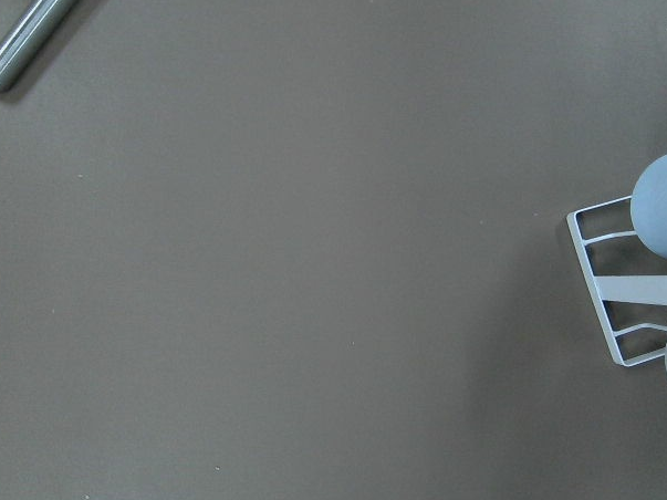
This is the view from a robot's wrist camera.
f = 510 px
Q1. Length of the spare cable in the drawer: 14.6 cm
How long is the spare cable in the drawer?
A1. The spare cable in the drawer is 14.6 cm long.

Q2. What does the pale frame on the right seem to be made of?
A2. It seems to be made of plastic.

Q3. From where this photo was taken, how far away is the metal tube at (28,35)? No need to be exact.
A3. about 44 cm

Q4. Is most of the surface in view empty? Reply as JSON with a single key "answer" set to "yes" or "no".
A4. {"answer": "yes"}

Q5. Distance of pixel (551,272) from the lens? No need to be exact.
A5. about 43 cm

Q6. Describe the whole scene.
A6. A plain, dark grey-brown surface fills most of the view. At the right edge there is a pale blue-grey open frame with a rounded piece on it, partly cut off. A shiny grey rod-like object pokes in at the top left corner.

